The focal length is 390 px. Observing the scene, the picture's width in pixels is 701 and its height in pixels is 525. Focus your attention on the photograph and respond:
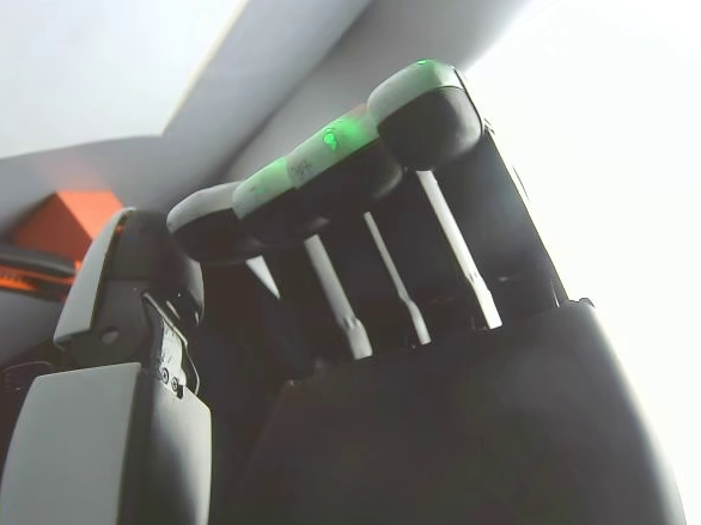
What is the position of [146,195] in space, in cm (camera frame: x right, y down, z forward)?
(-20.7, -6.8, 41.6)

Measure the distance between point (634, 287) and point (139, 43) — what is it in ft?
1.42

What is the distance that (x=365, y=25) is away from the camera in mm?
376

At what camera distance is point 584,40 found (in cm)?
31.1

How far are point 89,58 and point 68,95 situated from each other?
1.04 inches

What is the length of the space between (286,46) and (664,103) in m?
0.30

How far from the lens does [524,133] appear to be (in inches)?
14.13

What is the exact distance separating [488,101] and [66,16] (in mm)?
310

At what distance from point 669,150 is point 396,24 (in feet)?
0.84

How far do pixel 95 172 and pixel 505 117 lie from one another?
344 millimetres

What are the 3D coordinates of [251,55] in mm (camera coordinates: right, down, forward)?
(-74, -156, 311)

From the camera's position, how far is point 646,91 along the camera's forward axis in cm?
30.8

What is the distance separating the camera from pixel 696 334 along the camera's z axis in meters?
0.35

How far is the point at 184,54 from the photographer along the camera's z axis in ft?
0.83

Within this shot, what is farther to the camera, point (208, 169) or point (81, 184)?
point (208, 169)

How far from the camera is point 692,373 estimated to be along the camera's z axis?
0.36 m

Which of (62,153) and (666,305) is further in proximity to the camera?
(666,305)

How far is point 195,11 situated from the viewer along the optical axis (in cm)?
22.7

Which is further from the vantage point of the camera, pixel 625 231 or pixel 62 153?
pixel 625 231

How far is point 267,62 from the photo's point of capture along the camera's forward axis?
1.111 ft

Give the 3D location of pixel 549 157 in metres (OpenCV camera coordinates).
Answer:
(0.181, -0.096, 0.358)
